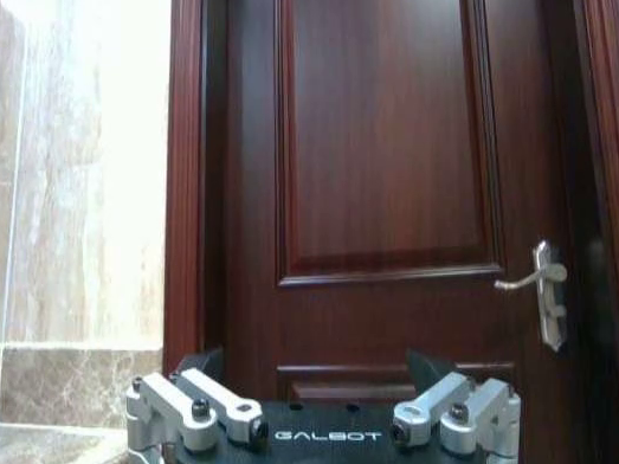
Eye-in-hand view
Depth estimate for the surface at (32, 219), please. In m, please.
0.87 meters.
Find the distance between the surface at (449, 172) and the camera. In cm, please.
81 centimeters.
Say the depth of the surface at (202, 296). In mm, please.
782 millimeters.
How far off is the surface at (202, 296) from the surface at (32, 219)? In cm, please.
45 centimeters.
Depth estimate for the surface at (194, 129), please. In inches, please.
32 inches.
